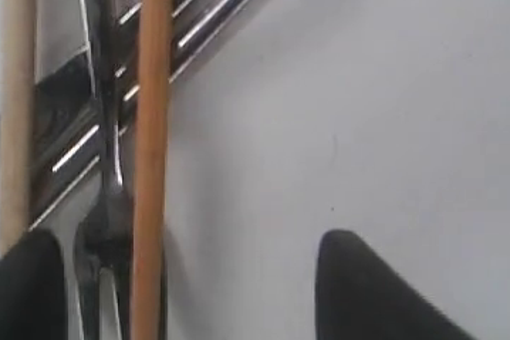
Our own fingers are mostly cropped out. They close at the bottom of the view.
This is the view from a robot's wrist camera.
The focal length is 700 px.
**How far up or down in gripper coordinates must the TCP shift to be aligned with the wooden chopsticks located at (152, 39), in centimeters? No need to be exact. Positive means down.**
-4

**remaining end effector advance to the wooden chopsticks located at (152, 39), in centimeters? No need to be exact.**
5

